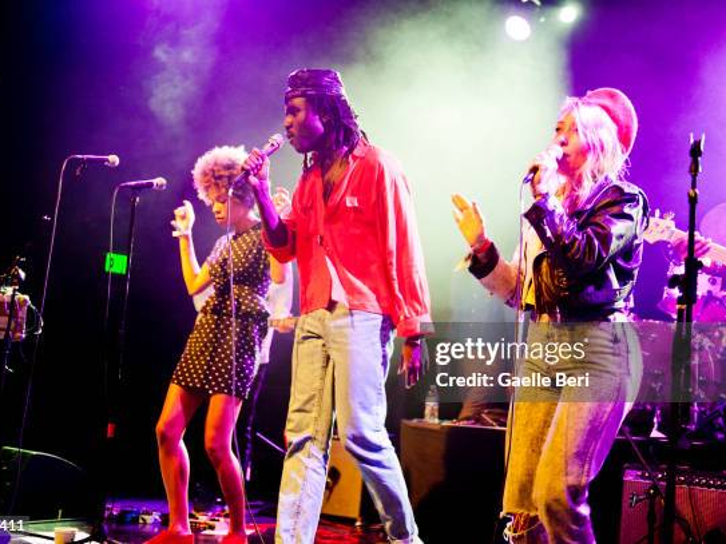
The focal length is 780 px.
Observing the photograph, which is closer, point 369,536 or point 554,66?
point 369,536

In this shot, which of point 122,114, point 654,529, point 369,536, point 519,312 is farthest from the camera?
point 122,114

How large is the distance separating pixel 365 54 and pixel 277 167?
4.74ft

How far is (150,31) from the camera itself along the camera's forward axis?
7.10m

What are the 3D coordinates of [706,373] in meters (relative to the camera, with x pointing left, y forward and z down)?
(-2.80, 6.44, 0.83)

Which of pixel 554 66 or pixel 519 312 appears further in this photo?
pixel 554 66

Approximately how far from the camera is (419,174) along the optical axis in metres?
8.03

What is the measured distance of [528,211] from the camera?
9.63 ft

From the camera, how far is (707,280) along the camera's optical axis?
21.6 feet

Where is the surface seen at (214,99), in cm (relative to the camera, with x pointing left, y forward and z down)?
(142, 744, -164)

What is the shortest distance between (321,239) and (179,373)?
1549mm

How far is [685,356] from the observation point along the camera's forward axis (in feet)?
11.5

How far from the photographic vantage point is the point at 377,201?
3369mm

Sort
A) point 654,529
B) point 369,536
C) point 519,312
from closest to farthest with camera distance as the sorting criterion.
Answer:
point 519,312 < point 654,529 < point 369,536

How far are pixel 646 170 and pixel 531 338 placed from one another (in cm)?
491

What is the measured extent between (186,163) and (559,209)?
514 cm

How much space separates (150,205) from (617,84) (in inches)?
180

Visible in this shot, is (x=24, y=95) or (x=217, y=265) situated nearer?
(x=217, y=265)

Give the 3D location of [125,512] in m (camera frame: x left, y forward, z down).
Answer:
(1.73, 5.66, 1.75)

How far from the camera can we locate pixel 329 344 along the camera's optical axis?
126 inches

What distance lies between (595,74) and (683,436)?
12.2 feet

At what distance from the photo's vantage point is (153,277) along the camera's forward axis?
7385 mm

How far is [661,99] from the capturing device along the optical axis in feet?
24.4
